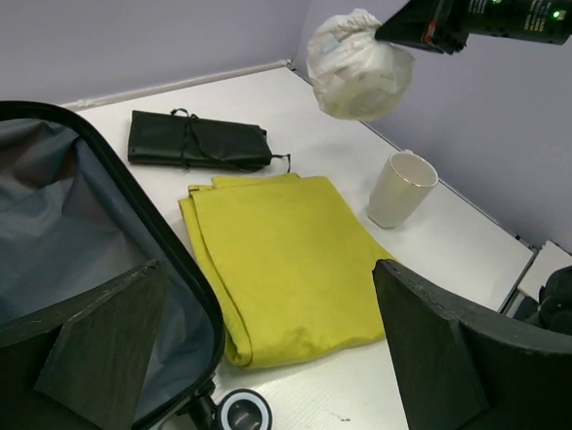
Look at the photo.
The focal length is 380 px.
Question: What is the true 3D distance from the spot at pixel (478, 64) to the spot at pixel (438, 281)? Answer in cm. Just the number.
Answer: 43.3

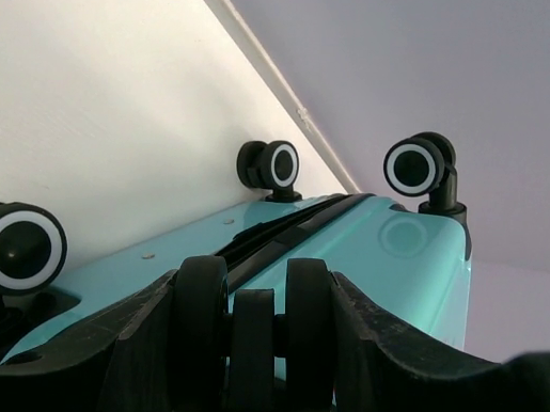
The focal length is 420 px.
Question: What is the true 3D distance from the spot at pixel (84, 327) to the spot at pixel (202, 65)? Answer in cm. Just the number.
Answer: 36.1

